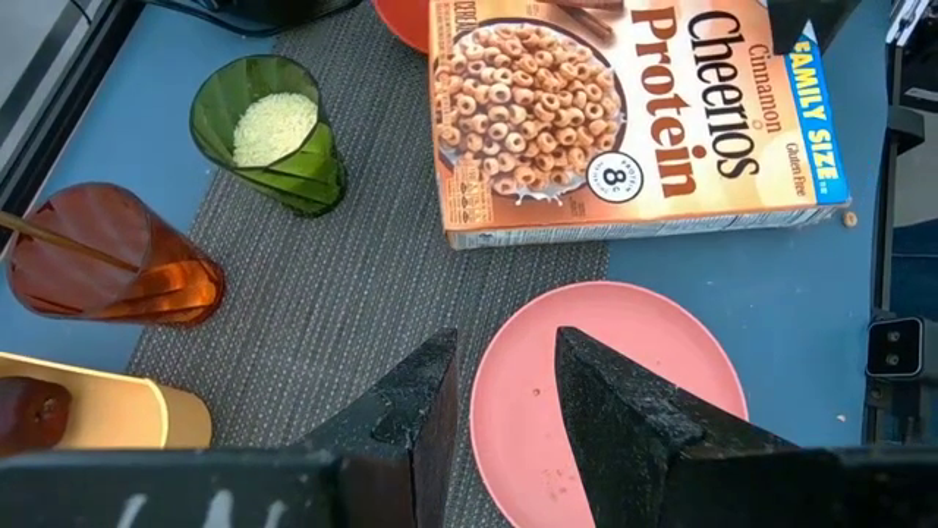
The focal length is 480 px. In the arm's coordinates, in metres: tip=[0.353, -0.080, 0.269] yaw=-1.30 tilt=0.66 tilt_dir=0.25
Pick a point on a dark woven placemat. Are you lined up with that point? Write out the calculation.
Dark woven placemat: at (337, 294)
Where the gripper would land if lowered vertically: (484, 399)
Error right in the picture ~ -0.119 m
Error up in the picture ~ 0.085 m
Picture right, in the arm's axes = (cos(yaw), sin(yaw)) = (cos(-1.30), sin(-1.30)) = (0.267, -0.964)
Picture up, in the arm's axes = (-sin(yaw), cos(yaw)) = (0.964, 0.267)
Move = error right * picture right + error up * picture up = -0.119 * (0.267, -0.964) + 0.085 * (0.964, 0.267) = (0.050, 0.137) m
New position = tip + move = (0.353, -0.080) + (0.050, 0.137) = (0.403, 0.057) m
Distance to move = sqrt(0.050**2 + 0.137**2) = 0.146 m
Lined up (within 0.02 m)? 0.146 >= 0.02, so no
